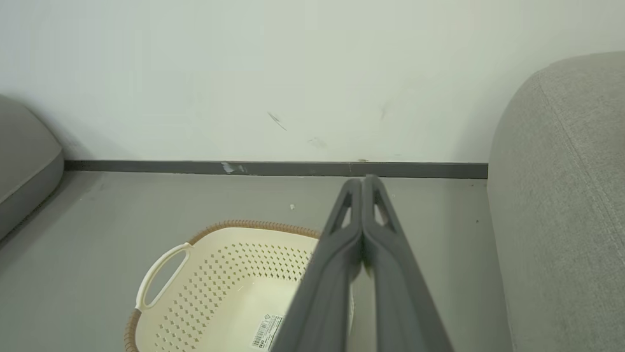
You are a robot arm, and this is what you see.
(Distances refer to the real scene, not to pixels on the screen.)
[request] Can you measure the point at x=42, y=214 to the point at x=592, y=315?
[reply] 1.249 metres
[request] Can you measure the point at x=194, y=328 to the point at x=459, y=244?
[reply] 0.486 metres
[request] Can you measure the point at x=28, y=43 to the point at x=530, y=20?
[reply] 1.088 metres
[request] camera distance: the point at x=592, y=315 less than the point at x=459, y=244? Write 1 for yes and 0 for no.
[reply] 1
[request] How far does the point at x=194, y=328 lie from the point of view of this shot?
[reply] 0.534 metres
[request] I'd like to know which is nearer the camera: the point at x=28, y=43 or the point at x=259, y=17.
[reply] the point at x=259, y=17
